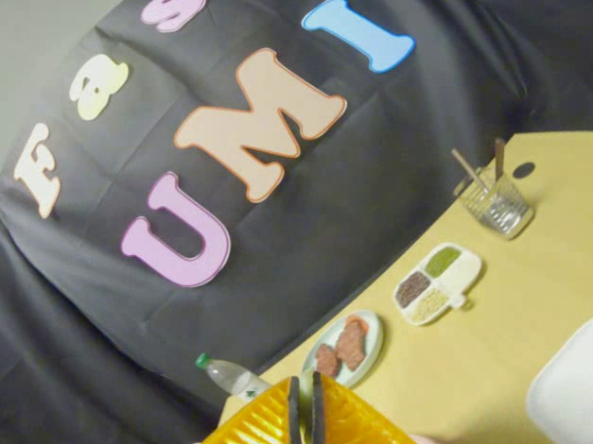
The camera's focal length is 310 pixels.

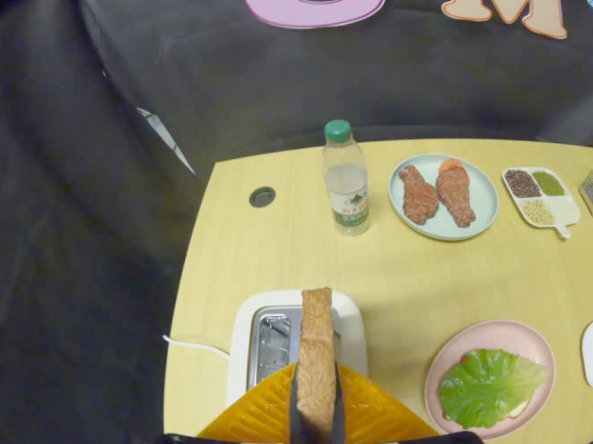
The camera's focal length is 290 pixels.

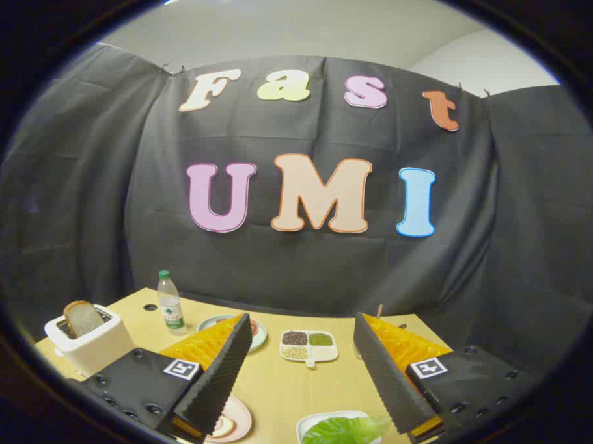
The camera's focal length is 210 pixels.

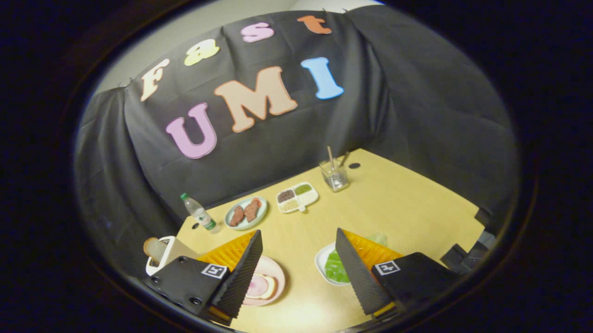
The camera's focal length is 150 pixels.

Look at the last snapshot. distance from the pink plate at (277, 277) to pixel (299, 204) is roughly 12 in
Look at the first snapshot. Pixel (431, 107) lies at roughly 28 in from the camera.
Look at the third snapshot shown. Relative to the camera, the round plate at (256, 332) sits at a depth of 22 in.
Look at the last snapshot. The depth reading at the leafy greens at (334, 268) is 10 in.
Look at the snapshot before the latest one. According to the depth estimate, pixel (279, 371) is 15 in from the camera.
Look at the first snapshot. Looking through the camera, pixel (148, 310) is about 34 in away.
